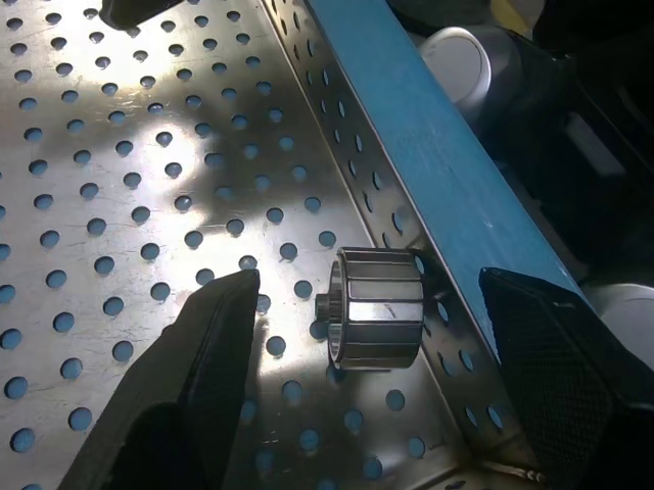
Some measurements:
What is the true 3D distance from point (498, 452) to point (150, 247)? It's about 11.9 cm.
Tell me: point (556, 310) or point (523, 255), which is nearer the camera? Point (556, 310) sits closer.
Which is closer to the camera if you compare point (113, 292) and point (498, 452)? Point (498, 452).
Give the depth of point (150, 247) relative to the camera. Around 13.1 cm.
Now find how far point (113, 292) is from point (556, 310). My estimate is 12.0 cm.
From this vantage point, how far off is point (373, 181)? 12.8 cm.
What's the distance to point (323, 183) from the camera position? I'd say 14.8 cm.
